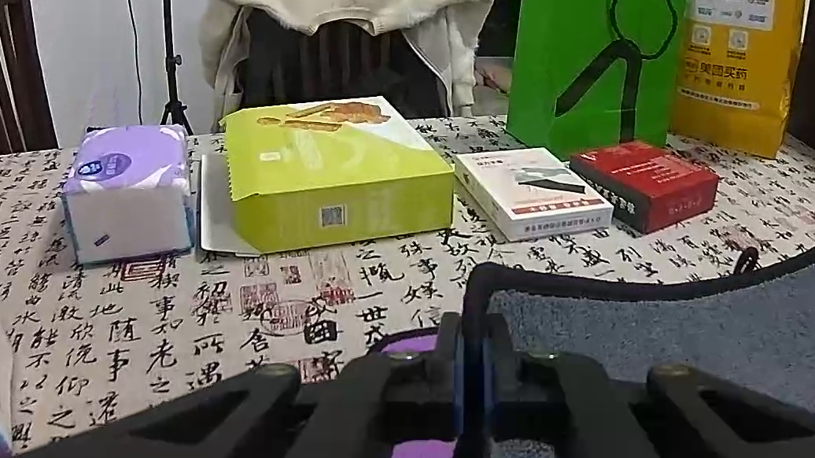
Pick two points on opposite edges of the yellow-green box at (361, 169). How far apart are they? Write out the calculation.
True span ≈ 17.0 cm
Edge pixels: (230, 183), (445, 161)
Apparent span = √((445 − 230)² + (183 − 161)²) = 216 px
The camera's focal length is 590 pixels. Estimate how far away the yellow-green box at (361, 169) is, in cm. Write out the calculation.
Distance = focal length × true span ÷ apparent span = 590 × 17.0 ÷ 216 = 46.4 cm
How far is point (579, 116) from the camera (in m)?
0.626
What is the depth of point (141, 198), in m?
0.375
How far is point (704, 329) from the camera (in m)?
0.182
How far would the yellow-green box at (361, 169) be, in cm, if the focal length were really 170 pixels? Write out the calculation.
Distance = focal length × true span ÷ apparent span = 170 × 17.0 ÷ 216 = 13.4 cm
